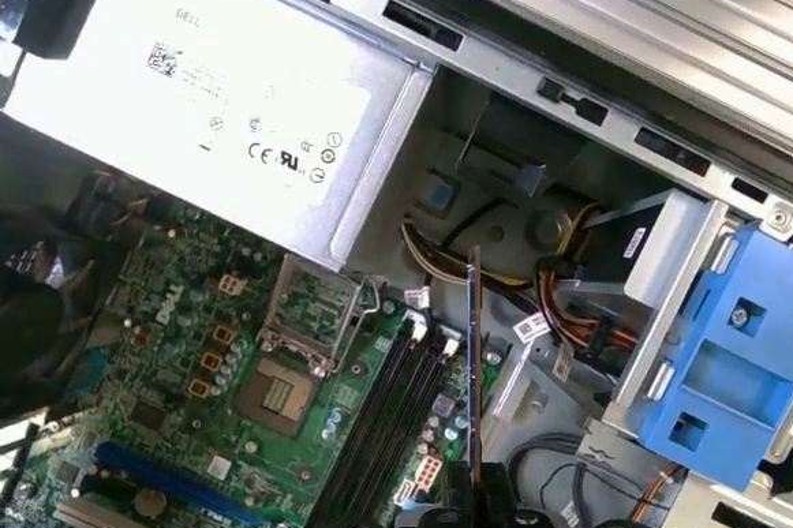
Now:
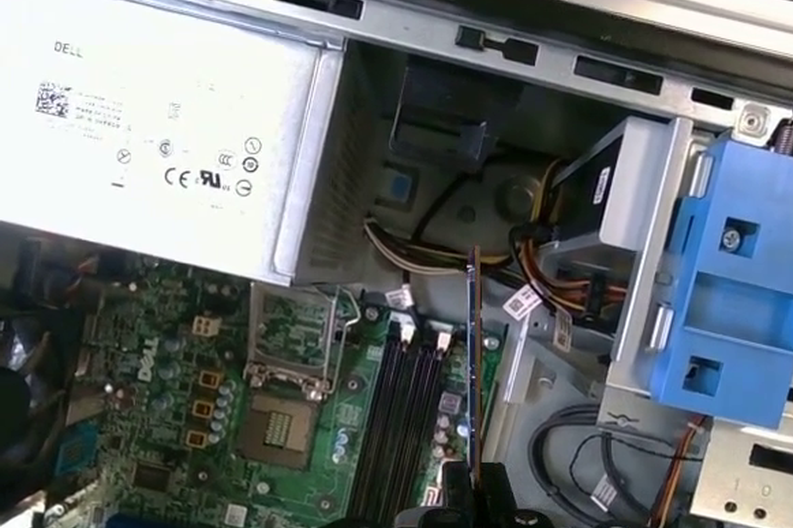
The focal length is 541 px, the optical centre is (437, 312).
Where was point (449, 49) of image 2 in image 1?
[529, 95]
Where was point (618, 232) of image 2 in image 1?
[641, 288]
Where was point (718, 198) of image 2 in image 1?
[736, 278]
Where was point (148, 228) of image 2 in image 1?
[222, 192]
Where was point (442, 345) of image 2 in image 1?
[449, 351]
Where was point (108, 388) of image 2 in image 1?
[127, 322]
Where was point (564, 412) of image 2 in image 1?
[546, 437]
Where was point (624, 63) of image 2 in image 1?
[680, 142]
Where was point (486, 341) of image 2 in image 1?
[489, 355]
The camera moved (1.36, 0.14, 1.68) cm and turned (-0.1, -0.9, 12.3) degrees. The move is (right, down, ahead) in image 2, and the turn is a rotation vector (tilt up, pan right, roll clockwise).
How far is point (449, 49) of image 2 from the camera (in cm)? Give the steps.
In image 1: (529, 95)
Lens distortion: small
With the camera's turn undone = (529, 95) rotated by (0.1, 0.9, -12.3) degrees = (489, 78)
Shift in x = 489 - 449 = 40 px
Pixels from centre = 489 - 437 = 52 px
Depth = (focal length * move right - pixels from centre * move ahead) / shift = (541 * 1.36 - 52 * 1.68) / 40 = (735.76 - 87.36) / 40 = 648.4 / 40 = 16.2 cm
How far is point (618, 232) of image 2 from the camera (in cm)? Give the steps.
In image 1: (641, 288)
Lens distortion: small
With the camera's turn undone = (641, 288) rotated by (0.1, 0.9, -12.3) degrees = (641, 243)
Shift in x = 641 - 618 = 23 px
Pixels from centre = 641 - 437 = 204 px
Depth = (focal length * move right - pixels from centre * move ahead) / shift = (541 * 1.36 - 204 * 1.68) / 23 = (735.76 - 342.72) / 23 = 393.04 / 23 = 17.1 cm
